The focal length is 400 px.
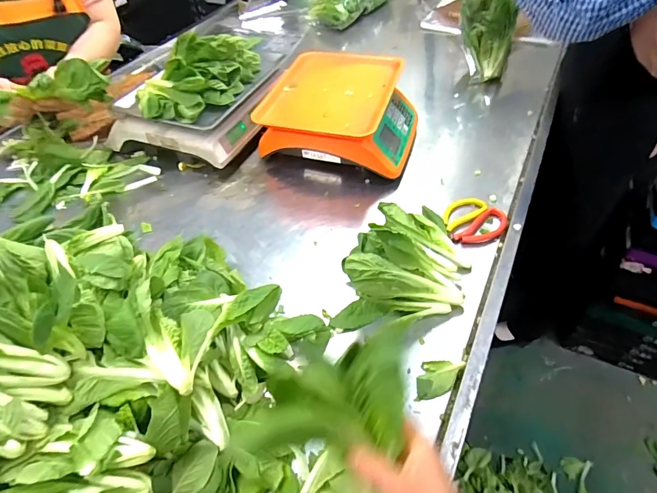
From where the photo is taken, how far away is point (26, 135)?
0.947 m

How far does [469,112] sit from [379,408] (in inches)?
35.75

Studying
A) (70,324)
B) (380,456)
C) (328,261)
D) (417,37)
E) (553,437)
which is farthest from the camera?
(417,37)

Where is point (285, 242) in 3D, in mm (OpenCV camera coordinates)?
(-76, -8, 703)

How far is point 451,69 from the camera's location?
153.6 centimetres

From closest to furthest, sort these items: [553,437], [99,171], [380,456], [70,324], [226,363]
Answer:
[380,456] < [70,324] < [226,363] < [99,171] < [553,437]

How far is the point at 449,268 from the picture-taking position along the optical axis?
0.626 metres

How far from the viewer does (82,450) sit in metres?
0.378

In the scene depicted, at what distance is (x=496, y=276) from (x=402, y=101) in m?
0.456

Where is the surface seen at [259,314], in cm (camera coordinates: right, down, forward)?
(-9.2, 9.1, 53.4)

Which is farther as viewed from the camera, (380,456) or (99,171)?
(99,171)

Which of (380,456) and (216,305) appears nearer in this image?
(380,456)

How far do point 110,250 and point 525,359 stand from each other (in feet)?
4.743

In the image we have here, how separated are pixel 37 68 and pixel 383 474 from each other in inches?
40.75

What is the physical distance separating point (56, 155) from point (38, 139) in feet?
0.513

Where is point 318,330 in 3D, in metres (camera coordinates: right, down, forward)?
(-0.014, 0.118, 0.554)

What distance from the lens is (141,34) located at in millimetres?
1659

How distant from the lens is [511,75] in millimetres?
1050

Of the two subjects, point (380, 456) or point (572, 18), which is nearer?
point (380, 456)

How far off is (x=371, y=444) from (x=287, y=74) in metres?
0.762

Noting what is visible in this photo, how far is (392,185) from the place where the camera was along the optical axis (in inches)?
31.84

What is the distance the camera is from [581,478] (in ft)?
3.893

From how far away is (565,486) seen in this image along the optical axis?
3.882 ft
